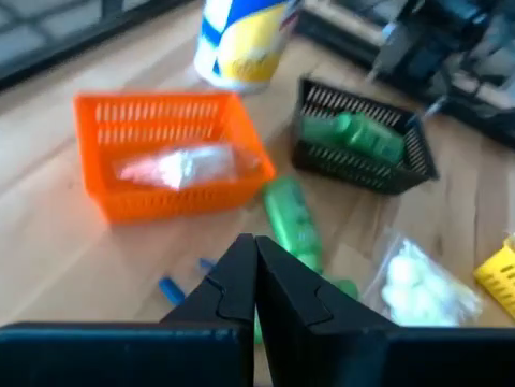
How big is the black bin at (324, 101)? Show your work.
Actual size: about 15.6 cm
Edges: (294, 120), (434, 162)
Size in pixels = sqrt((434 - 294)^2 + (162 - 120)^2) = 146 px
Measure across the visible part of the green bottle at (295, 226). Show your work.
Actual size: about 3.4 cm
Edges: (276, 234), (311, 221)
Size in pixels = sqrt((311 - 276)^2 + (234 - 221)^2) = 37 px
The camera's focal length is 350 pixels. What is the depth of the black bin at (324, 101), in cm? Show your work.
Depth = focal length * actual size / size in pixels = 350 * 15.6 / 146 = 37.4 cm
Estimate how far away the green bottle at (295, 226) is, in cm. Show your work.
Depth = focal length * actual size / size in pixels = 350 * 3.4 / 37 = 32.2 cm
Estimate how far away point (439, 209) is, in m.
0.40
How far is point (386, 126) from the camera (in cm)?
42.6
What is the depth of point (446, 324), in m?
0.28
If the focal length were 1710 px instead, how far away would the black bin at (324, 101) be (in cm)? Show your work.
Depth = focal length * actual size / size in pixels = 1710 * 15.6 / 146 = 182.7 cm
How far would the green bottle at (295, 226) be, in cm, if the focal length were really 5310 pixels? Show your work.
Depth = focal length * actual size / size in pixels = 5310 * 3.4 / 37 = 487.9 cm
